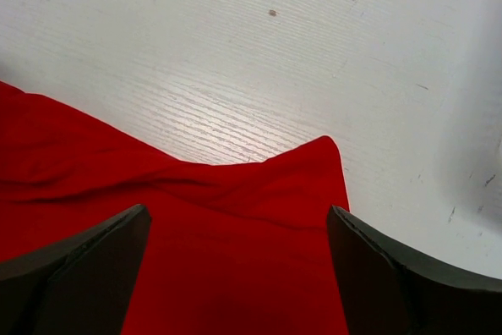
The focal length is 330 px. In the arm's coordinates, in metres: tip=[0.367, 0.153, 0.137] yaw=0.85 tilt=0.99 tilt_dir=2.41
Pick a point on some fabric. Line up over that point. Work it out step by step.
Fabric: pixel (237, 297)
Going straight down, the gripper lands at: (241, 213)
Gap right in the picture ~ -0.003 m
Gap up in the picture ~ -0.065 m
Picture right, in the arm's axes = (cos(yaw), sin(yaw)) = (cos(0.85), sin(0.85)) = (0.660, 0.751)
Picture up, in the arm's axes = (-sin(yaw), cos(yaw)) = (-0.751, 0.660)
Move = gap right * picture right + gap up * picture up = -0.003 * (0.660, 0.751) + (-0.065) * (-0.751, 0.660) = (0.047, -0.045) m
Goal = tip + move = (0.367, 0.153) + (0.047, -0.045) = (0.414, 0.108) m
Length of the move = sqrt(0.047**2 + (-0.045)**2) = 0.065 m
Lined up already (within 0.02 m)? 0.065 >= 0.02, so no
